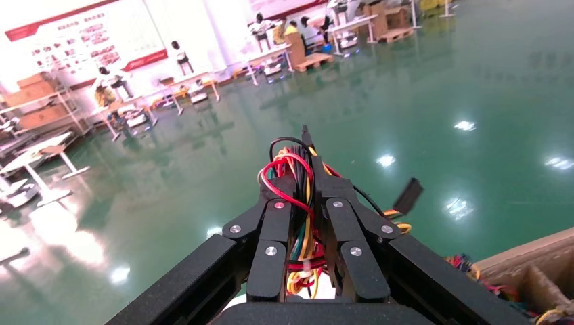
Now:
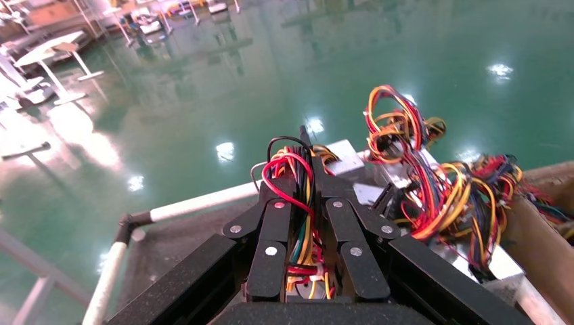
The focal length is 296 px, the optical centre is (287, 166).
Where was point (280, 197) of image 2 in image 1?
on the gripper
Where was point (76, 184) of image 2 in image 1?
[57, 289]
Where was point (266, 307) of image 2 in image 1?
on the gripper
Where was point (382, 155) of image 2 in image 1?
hidden
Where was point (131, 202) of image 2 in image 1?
[117, 304]
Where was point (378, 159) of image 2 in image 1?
hidden
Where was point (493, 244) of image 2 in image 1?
out of view
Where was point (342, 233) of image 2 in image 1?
on the gripper
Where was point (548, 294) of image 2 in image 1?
out of view
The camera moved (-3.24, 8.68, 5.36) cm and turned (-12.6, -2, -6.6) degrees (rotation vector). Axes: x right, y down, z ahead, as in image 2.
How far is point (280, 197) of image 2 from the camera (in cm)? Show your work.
In image 1: it moves with the camera, so can't triangulate
Estimated depth ≈ 13.3 cm
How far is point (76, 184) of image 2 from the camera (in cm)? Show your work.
In image 1: (57, 289)
Lens distortion: small
Corrected for the turn = (57, 289) rotated by (12.6, 2, 6.6) degrees = (77, 192)
Shift in y = 192 - 184 = 8 px, too small to triangulate
Estimated depth ≈ 234.4 cm
